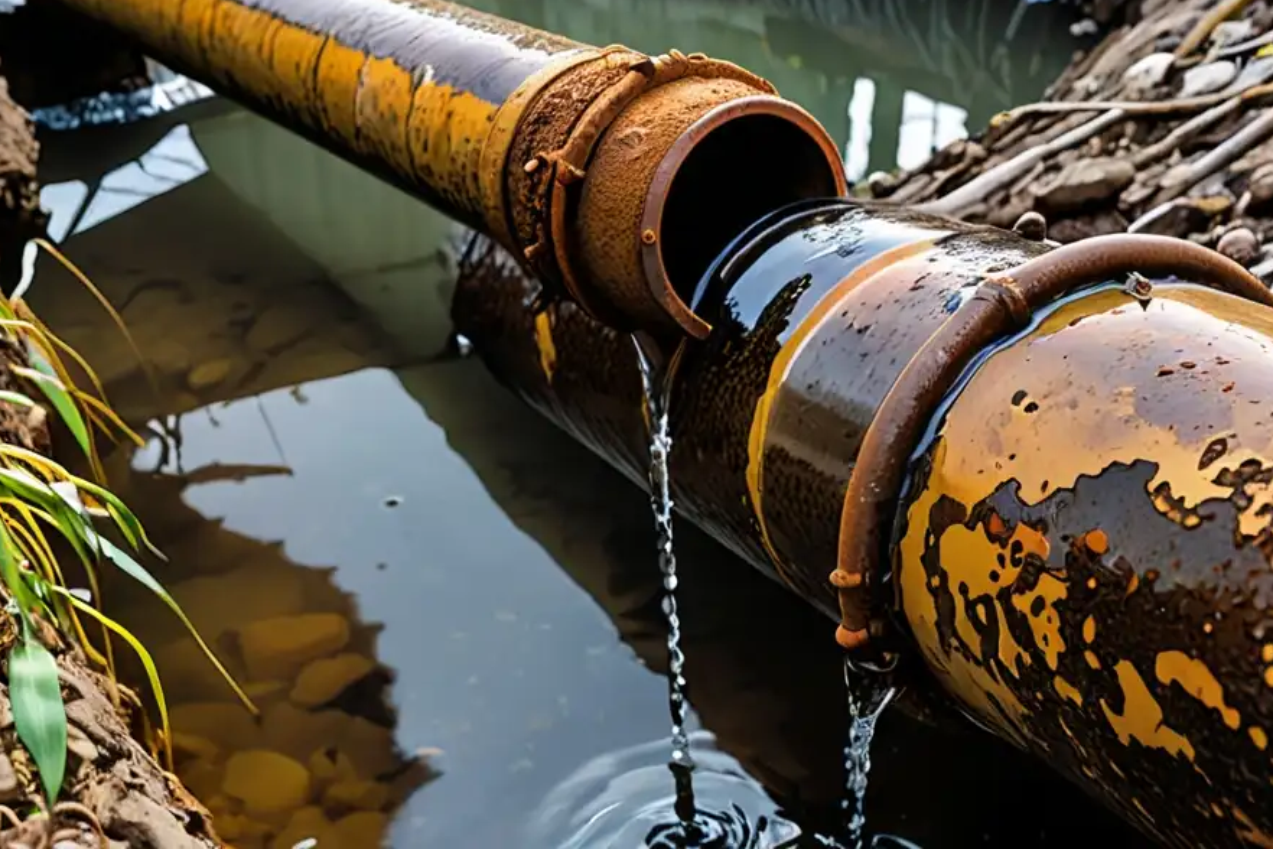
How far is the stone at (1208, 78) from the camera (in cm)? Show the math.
Edge pixels: (1182, 83), (1237, 71)
Real size ≈ 16.0 cm
Apparent size = sqrt((1237 - 1182)^2 + (83 - 71)^2) = 56 px
Focal length ≈ 1270 px
Distance from the camera = focal length * real size / apparent size = 1270 * 16.0 / 56 = 362.9 cm
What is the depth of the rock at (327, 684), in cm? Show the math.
Edge pixels: (294, 703), (361, 654)
Real size ≈ 16.0 cm
Apparent size = sqrt((361 - 294)^2 + (703 - 654)^2) = 83 px
Distance from the camera = focal length * real size / apparent size = 1270 * 16.0 / 83 = 244.8 cm
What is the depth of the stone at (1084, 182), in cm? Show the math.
Edge pixels: (1034, 199), (1135, 170)
Real size ≈ 26.4 cm
Apparent size = sqrt((1135 - 1034)^2 + (199 - 170)^2) = 105 px
Distance from the camera = focal length * real size / apparent size = 1270 * 26.4 / 105 = 319.3 cm
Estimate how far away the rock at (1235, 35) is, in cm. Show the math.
Edge pixels: (1211, 40), (1252, 26)
Real size ≈ 13.1 cm
Apparent size = sqrt((1252 - 1211)^2 + (40 - 26)^2) = 43 px
Distance from the camera = focal length * real size / apparent size = 1270 * 13.1 / 43 = 386.9 cm
